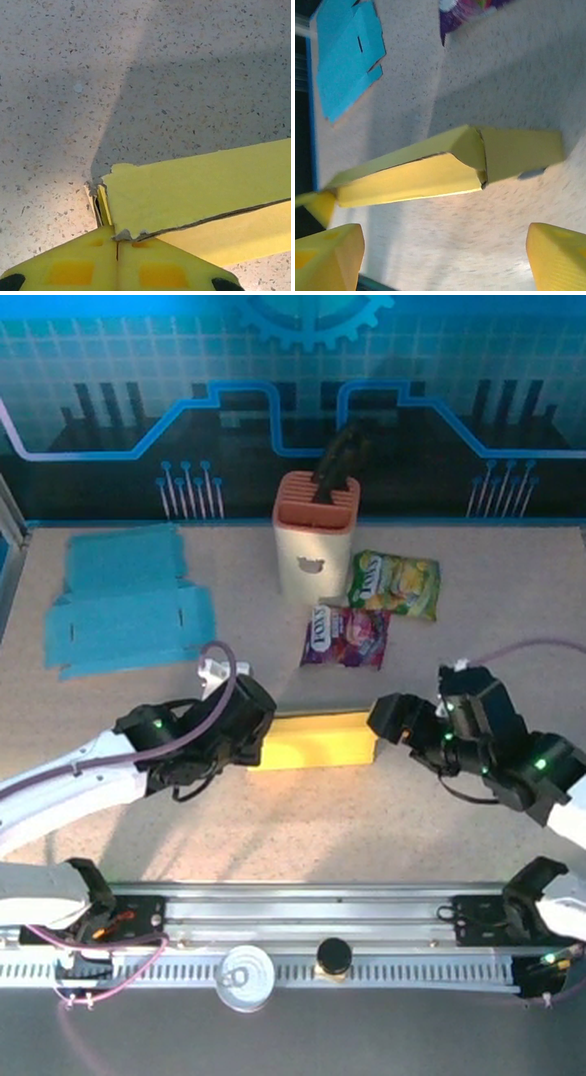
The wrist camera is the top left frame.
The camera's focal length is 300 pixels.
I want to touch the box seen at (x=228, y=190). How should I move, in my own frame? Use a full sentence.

My fingers reach the box seen at (x=228, y=190) once I move 1.3 inches right, 0.7 inches up and 0.3 inches forward.

